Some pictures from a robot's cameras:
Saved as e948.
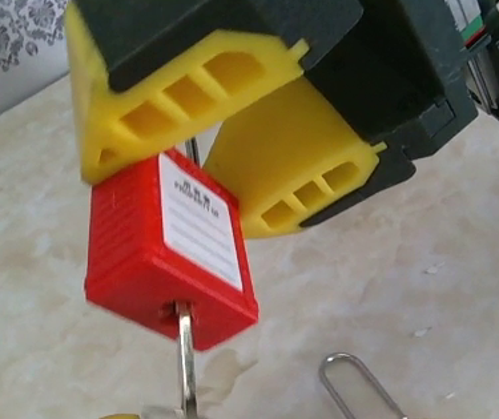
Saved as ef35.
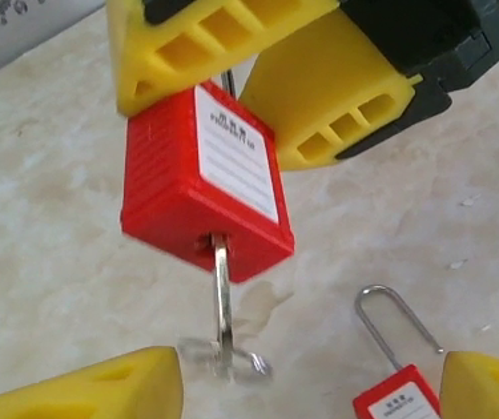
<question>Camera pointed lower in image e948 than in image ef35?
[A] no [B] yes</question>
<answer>A</answer>
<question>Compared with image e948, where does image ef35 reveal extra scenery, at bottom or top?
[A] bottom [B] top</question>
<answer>A</answer>
